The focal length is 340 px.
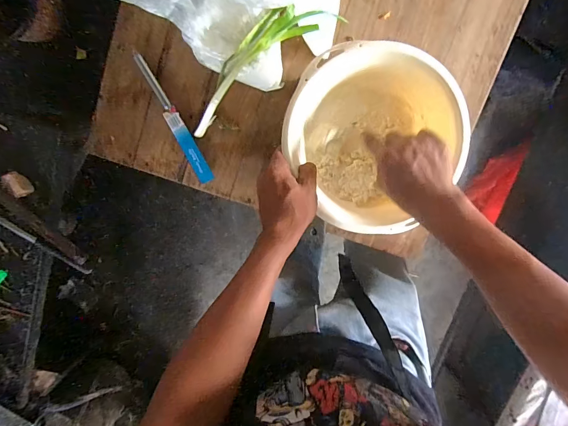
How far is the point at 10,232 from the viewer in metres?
0.876

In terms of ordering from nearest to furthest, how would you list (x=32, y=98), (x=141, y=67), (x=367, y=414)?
(x=367, y=414)
(x=141, y=67)
(x=32, y=98)

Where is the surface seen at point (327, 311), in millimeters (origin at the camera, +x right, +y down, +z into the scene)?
(69, 156, 543)

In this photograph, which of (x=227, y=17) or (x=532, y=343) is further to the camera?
(x=227, y=17)

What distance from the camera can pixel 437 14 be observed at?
511mm

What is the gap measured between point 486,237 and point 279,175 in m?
0.246

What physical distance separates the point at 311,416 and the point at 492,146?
1.286 metres

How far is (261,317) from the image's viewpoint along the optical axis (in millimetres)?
409

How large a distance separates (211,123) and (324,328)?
361mm

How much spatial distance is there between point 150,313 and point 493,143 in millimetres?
1500

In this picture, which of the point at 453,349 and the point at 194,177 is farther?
the point at 453,349

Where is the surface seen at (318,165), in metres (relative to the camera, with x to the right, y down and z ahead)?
(0.055, -0.078, 0.541)

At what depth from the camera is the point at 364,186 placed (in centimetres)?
53.2

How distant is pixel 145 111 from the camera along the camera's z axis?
21.61 inches

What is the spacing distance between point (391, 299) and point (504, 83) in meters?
0.988

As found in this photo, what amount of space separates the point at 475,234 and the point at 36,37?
4.843 ft

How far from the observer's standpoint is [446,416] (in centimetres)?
110.6

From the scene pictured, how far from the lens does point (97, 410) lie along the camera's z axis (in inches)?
49.14

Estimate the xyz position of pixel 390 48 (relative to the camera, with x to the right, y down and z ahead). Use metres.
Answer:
(0.136, -0.211, 0.426)

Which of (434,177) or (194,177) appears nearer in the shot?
(434,177)

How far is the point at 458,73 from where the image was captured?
20.90 inches

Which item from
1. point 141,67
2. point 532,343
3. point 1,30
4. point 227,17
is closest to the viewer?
point 532,343

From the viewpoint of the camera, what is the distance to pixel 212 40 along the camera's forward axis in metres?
0.475
